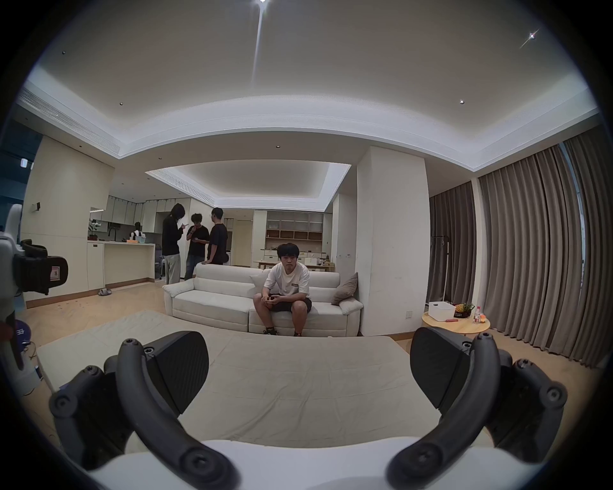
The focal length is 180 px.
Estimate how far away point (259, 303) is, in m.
1.859
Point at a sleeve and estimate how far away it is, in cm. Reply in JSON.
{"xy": [303, 283], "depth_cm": 187.3}
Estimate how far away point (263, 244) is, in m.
6.116
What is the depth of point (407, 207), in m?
1.916
